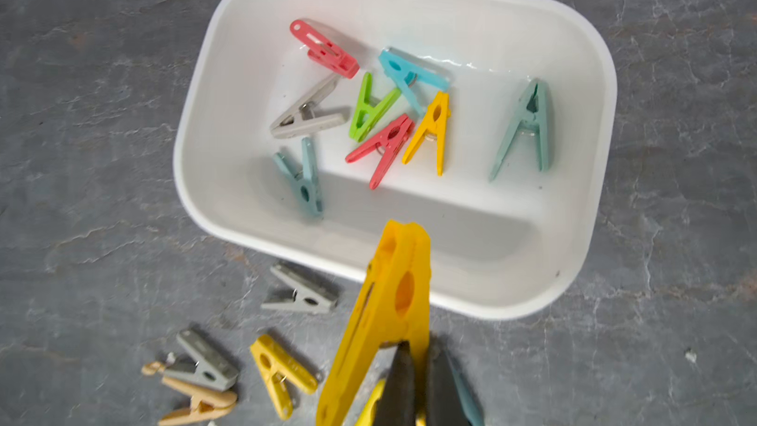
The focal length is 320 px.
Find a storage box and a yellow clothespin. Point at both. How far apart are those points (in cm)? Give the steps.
Storage box: pixel (212, 55), depth ≈ 20.0 cm
Yellow clothespin: pixel (385, 312), depth ≈ 7.7 cm
Offset in the image plane ≈ 16.0 cm
Depth offset = 20.0 - 7.7 = 12.3 cm
Total distance = √(offset in the image plane² + depth offset²) = √(16.0² + 12.3²) = 20.2 cm
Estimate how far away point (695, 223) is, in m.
0.207
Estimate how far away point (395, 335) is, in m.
0.080
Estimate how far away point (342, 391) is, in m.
0.070
